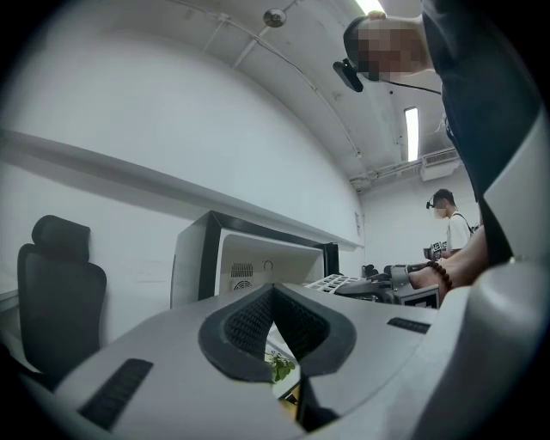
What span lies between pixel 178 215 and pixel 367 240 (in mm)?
3547

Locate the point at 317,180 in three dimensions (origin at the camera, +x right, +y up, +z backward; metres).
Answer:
(0.542, 0.485, -1.537)

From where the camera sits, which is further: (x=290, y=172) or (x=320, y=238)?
(x=320, y=238)

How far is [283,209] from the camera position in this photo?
1010 mm

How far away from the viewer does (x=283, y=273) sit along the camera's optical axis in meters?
0.52

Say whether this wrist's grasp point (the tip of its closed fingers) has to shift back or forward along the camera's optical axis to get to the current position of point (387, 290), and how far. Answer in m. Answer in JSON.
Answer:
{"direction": "forward", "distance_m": 0.044}

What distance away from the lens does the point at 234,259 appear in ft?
1.32

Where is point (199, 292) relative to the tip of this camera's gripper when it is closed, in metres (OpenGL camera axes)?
(-0.102, -0.040, -0.029)

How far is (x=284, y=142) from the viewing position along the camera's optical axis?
4.020 feet

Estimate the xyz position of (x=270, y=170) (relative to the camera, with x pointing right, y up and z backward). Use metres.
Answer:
(-0.031, 0.394, -1.000)

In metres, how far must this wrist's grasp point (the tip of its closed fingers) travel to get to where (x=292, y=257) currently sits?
0.40

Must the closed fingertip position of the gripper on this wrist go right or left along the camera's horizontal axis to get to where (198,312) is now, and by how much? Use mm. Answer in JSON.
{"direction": "left", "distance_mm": 50}

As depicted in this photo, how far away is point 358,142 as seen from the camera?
1.97m

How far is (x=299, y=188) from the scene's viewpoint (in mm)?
1228

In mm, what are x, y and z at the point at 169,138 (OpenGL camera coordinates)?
(-563, 437, -519)

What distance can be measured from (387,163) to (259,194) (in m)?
3.20

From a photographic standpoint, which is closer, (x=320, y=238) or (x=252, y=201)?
(x=252, y=201)

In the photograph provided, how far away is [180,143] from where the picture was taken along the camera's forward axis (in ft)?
1.85

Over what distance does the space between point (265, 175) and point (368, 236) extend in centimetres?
305.9

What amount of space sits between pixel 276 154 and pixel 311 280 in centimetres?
105.8

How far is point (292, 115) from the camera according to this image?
1.53 meters

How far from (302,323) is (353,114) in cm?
257.2

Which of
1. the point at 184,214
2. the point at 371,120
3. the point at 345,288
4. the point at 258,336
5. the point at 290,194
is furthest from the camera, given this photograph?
the point at 371,120

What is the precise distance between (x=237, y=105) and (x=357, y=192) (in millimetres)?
3377

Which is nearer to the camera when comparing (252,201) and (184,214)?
(184,214)

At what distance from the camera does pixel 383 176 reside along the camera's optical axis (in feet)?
7.78

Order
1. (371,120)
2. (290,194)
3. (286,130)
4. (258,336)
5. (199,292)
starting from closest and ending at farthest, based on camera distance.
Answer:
(258,336), (199,292), (290,194), (286,130), (371,120)
